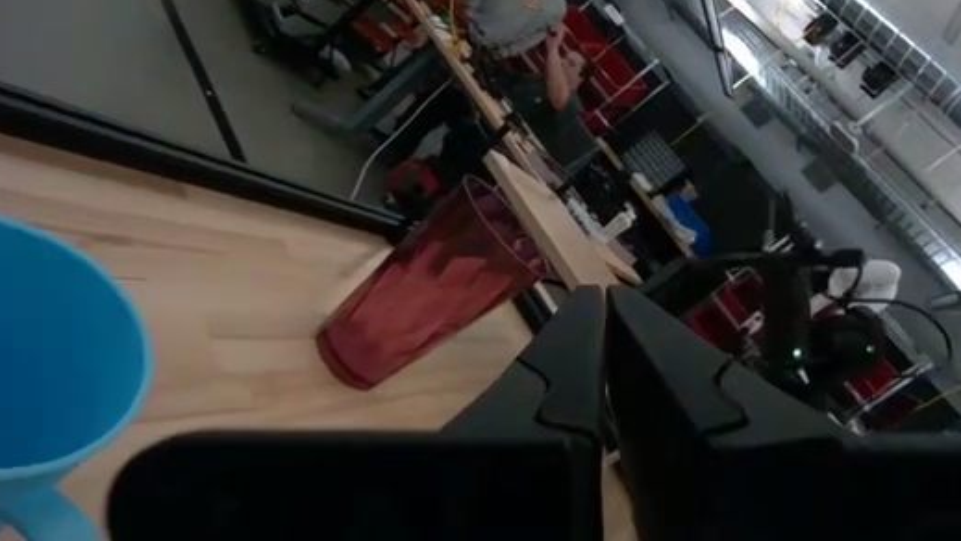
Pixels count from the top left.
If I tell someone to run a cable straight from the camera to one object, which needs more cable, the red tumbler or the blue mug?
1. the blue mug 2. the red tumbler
2
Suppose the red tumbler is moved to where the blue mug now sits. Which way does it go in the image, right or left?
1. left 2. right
1
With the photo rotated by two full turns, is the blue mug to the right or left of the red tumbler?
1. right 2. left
2
